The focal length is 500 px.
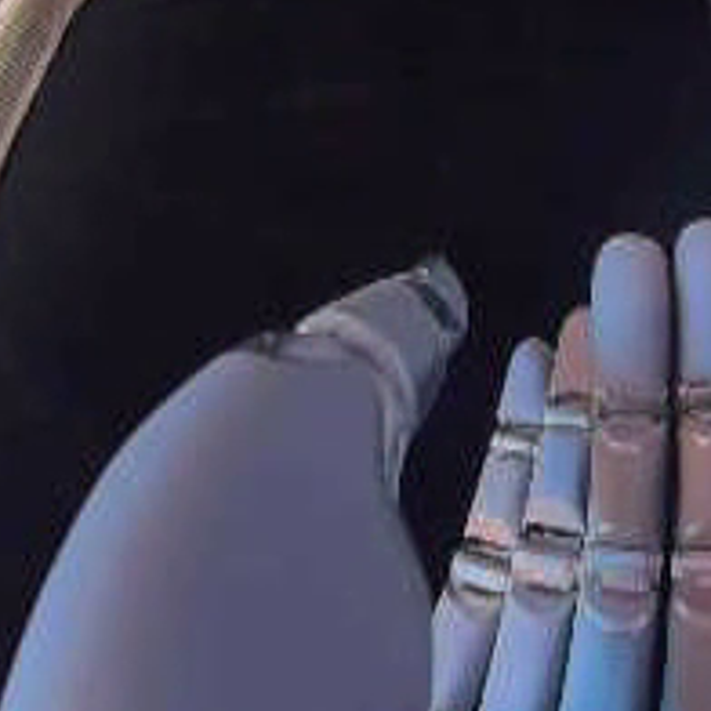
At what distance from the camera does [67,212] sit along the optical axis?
1.014 metres

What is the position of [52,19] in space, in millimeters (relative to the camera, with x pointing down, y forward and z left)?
(-886, 1287, 958)

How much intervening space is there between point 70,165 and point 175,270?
487 millimetres

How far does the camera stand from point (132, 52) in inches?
43.55

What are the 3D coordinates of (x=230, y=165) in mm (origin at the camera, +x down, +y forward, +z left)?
(-284, 873, 229)

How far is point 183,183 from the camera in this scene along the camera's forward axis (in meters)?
0.909

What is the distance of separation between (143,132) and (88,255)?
0.805 ft

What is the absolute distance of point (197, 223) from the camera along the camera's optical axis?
86.7 centimetres

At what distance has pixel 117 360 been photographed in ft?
2.807

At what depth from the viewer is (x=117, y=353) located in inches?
33.82

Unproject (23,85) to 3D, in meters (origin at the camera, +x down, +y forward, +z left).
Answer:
(-0.684, 1.227, 0.994)

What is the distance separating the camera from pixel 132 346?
2.794 feet

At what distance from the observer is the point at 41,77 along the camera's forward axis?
1.252 m

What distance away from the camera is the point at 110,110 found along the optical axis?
3.492ft
